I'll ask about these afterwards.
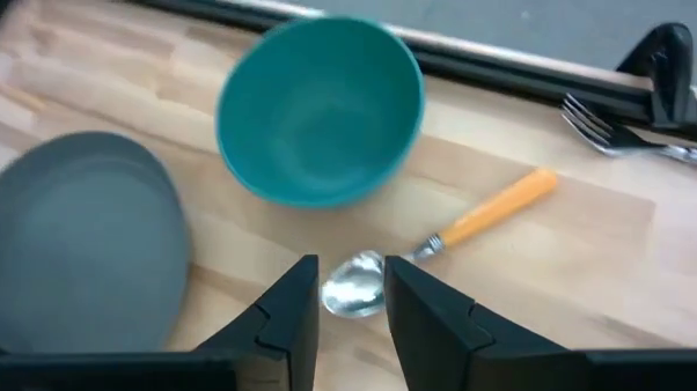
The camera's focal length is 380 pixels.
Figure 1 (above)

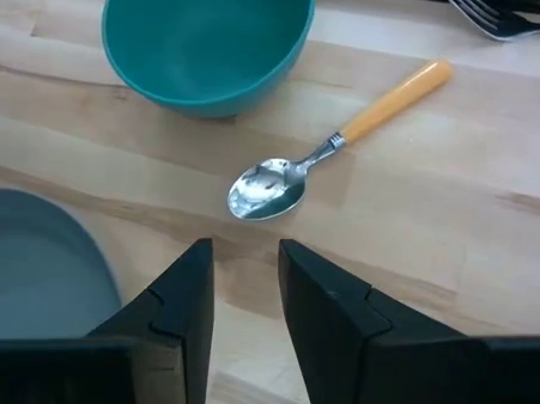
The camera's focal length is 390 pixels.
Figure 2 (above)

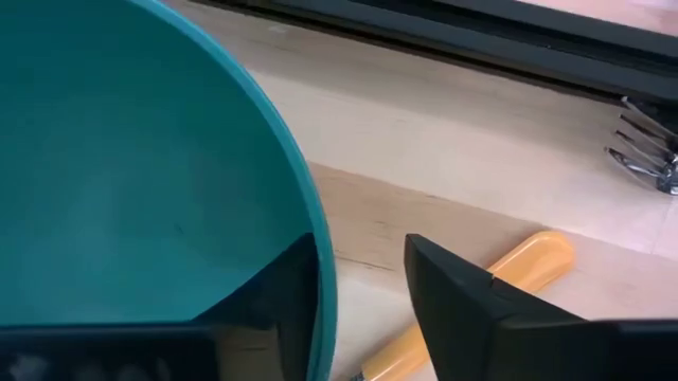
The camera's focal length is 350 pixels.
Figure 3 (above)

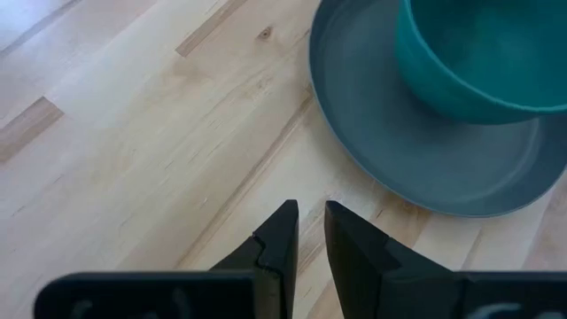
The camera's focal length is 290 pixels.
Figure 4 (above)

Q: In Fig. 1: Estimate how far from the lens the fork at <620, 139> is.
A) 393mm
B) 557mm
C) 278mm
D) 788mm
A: C) 278mm
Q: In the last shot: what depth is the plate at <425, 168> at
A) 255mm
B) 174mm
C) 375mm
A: A) 255mm
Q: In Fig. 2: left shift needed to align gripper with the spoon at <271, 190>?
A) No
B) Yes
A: A) No
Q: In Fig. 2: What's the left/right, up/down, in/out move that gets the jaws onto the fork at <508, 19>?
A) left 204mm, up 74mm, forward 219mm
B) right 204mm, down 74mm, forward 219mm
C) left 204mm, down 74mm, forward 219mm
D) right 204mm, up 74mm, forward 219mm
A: D) right 204mm, up 74mm, forward 219mm
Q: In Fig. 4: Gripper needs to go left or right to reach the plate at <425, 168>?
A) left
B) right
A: B) right
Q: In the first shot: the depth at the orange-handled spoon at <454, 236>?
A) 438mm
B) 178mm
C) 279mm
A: C) 279mm
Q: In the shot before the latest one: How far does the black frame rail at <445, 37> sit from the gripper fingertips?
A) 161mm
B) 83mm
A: B) 83mm
